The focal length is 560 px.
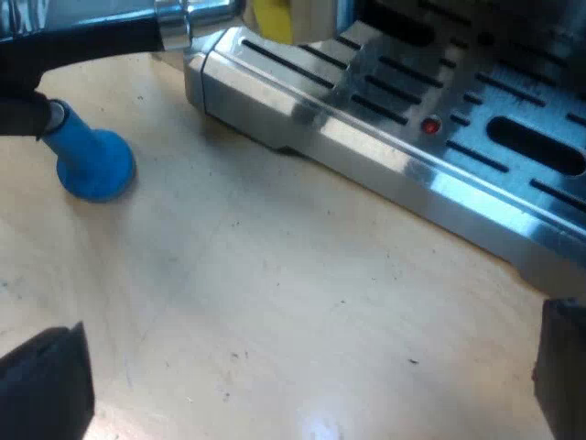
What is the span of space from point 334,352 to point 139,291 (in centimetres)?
12.7

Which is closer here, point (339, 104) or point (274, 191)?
point (339, 104)

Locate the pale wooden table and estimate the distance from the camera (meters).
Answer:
[275, 302], 0.342 meters

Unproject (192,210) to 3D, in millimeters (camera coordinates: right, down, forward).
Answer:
(-72, -13, 369)

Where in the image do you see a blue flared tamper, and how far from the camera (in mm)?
(92, 165), 355 mm

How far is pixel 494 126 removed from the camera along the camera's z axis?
0.316 m

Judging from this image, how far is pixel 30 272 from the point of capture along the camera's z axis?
361 millimetres

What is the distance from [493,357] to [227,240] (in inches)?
6.88

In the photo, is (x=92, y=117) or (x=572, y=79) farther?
(x=92, y=117)

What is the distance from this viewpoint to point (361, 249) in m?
0.350

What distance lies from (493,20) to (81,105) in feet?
0.931

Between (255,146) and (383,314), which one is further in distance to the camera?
(255,146)

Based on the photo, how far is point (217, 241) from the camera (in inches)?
14.17

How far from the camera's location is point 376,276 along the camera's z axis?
0.344 m

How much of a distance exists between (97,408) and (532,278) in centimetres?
26.3

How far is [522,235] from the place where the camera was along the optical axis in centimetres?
29.6

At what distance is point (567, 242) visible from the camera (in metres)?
0.290

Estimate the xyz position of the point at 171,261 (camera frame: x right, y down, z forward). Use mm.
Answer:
(-83, 20, 357)

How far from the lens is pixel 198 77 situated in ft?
1.154
